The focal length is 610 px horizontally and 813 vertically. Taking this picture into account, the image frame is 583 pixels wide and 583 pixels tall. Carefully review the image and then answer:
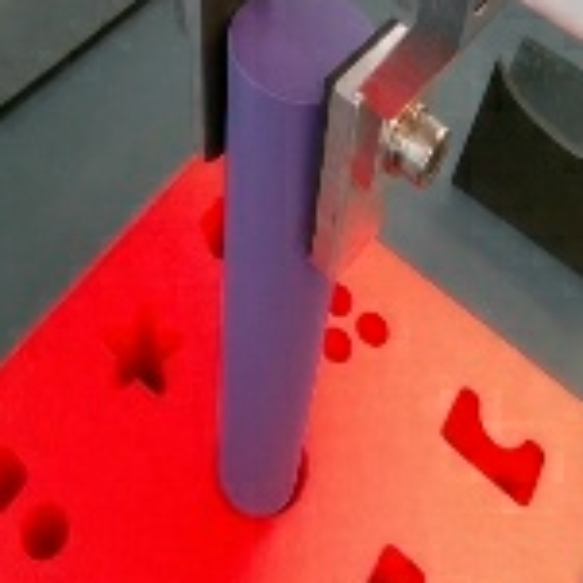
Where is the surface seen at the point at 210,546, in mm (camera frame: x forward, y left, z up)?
(226, 31, -72)

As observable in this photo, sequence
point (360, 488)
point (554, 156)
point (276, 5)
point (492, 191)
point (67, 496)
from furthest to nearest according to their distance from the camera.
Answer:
point (492, 191), point (554, 156), point (360, 488), point (67, 496), point (276, 5)

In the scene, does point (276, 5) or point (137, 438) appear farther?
point (137, 438)

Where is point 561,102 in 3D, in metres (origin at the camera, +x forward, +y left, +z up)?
(0.442, -0.190, 0.100)

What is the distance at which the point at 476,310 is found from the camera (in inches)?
14.43

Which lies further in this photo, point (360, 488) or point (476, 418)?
point (476, 418)

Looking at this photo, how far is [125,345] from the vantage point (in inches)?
10.77

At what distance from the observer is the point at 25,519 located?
0.220m

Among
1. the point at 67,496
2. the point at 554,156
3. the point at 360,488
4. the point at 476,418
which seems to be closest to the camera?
the point at 67,496

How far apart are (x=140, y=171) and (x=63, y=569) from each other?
209 mm

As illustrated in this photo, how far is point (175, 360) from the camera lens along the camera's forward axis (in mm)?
260

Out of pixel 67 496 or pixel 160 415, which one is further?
pixel 160 415

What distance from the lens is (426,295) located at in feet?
0.981

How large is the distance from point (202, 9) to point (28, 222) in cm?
25.2

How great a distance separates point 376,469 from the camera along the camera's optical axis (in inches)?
9.93

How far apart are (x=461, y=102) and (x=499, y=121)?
0.281 ft

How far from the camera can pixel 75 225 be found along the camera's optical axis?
34.7cm

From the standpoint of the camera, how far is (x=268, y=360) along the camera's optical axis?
0.177 m

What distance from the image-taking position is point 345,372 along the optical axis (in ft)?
0.891

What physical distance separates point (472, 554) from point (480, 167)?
0.212 m

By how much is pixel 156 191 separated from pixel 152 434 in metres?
0.157

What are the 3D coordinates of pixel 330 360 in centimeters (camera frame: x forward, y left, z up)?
(27.3, -1.7, -2.3)
